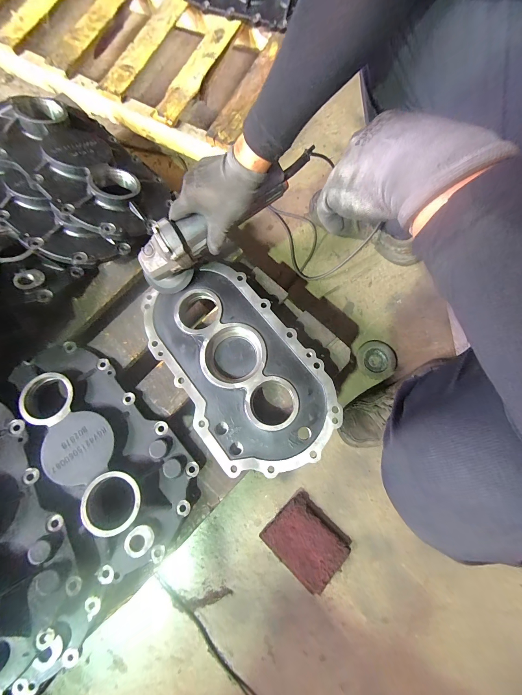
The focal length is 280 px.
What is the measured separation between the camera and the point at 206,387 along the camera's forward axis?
1.553ft

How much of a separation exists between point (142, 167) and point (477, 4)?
0.56 m

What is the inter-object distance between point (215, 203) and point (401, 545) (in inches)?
28.14

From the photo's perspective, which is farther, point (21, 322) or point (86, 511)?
point (21, 322)

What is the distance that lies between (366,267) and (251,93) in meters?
0.50

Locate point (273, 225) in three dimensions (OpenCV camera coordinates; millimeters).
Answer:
(32, -315, 716)

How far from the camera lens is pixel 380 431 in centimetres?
56.5

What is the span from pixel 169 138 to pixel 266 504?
91.8cm

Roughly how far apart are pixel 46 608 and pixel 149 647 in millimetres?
324

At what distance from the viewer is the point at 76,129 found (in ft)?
1.75

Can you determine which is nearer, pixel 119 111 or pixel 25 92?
pixel 119 111

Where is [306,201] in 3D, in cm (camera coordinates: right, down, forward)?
(11.9, -38.0, 71.9)

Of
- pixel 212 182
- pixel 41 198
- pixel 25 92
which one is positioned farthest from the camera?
pixel 25 92

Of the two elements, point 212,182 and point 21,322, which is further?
point 21,322

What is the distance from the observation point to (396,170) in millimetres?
192

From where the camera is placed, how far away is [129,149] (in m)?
0.77

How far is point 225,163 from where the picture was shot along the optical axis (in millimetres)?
355

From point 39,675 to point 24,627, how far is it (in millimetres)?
138

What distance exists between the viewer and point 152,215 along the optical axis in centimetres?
52.2

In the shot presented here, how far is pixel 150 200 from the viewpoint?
534mm

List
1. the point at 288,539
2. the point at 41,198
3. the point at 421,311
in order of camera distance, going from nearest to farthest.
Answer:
the point at 41,198 < the point at 288,539 < the point at 421,311

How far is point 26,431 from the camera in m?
0.45

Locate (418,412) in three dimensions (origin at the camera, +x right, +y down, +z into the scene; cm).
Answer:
(12.5, 5.2, 22.0)
